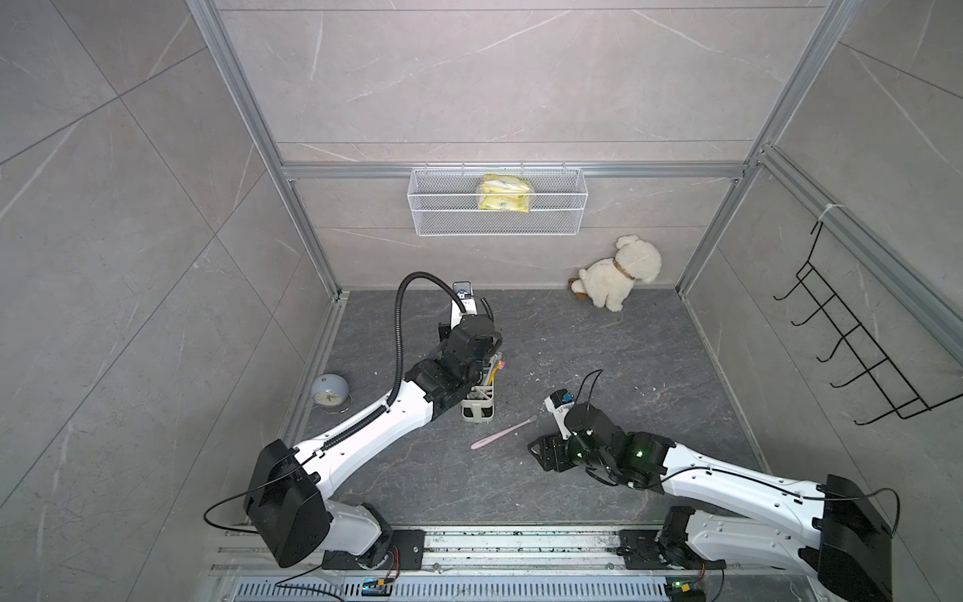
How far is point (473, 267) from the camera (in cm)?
120.2
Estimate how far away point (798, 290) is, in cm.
79.9
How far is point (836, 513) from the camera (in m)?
0.472
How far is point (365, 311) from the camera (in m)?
1.177
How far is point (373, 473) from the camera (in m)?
0.857
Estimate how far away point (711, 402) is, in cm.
97.4
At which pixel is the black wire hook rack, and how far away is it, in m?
(809, 267), 0.775 m
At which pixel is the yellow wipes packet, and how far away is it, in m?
(499, 192), 0.895 m
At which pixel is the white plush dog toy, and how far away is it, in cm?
(608, 283), 111.6 cm
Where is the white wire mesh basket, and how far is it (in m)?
(463, 201), 0.917 m
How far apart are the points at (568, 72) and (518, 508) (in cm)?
94.9
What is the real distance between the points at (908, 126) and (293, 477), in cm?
108.9
